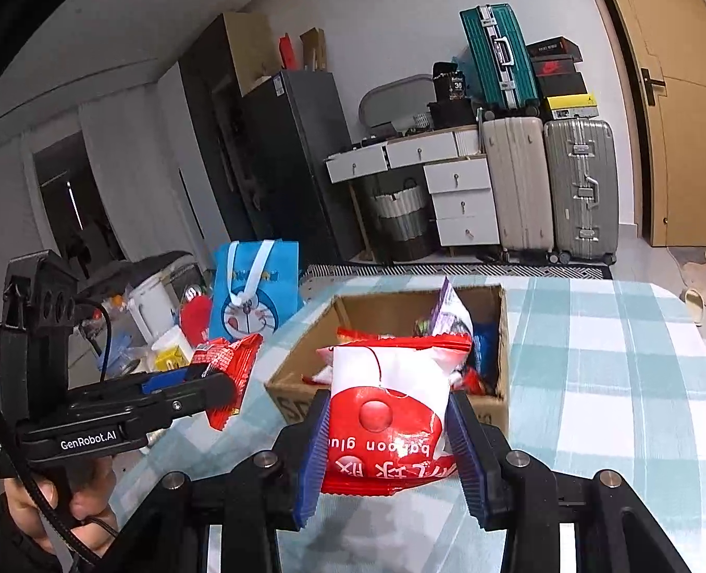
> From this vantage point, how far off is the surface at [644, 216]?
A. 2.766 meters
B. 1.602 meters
B.
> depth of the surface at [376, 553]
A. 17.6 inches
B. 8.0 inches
B.
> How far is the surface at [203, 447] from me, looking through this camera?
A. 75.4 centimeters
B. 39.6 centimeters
B.
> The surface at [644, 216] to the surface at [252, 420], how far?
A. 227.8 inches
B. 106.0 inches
B.
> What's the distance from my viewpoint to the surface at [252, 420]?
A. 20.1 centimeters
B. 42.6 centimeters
B.
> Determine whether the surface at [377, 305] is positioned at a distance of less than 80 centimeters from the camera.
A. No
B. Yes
B.
